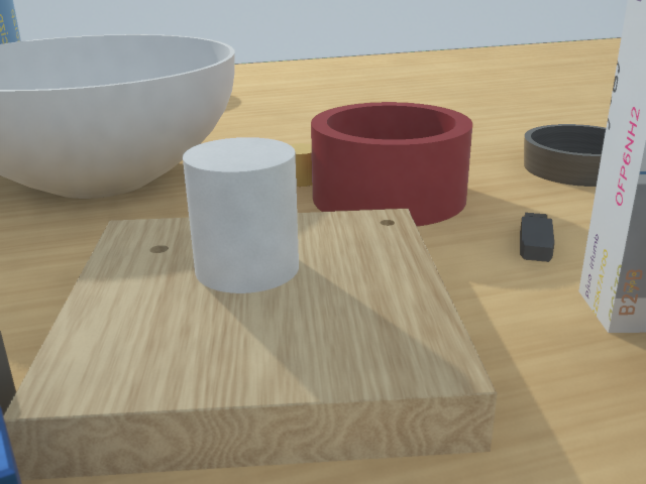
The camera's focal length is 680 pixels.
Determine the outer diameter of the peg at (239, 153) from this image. 4.3 centimeters
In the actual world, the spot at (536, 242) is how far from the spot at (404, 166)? 7.9 centimeters
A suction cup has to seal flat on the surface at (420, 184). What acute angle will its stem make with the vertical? 90 deg
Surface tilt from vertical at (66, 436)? 0 deg
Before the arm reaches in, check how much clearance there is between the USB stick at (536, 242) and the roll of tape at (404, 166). 3.7 centimeters
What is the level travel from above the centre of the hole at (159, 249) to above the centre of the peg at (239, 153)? 4.6 centimeters
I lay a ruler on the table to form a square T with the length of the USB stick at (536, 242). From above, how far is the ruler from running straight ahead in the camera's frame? 75 deg
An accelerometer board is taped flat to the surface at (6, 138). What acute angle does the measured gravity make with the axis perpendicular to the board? 68 deg
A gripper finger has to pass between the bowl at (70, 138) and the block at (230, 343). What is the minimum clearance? 5.0 centimeters
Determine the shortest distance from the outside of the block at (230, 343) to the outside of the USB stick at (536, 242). 5.5 centimeters
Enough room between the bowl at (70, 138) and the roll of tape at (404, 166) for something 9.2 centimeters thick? Nope
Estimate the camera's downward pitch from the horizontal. 25 deg
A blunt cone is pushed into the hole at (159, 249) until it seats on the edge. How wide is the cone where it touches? 0.8 centimeters
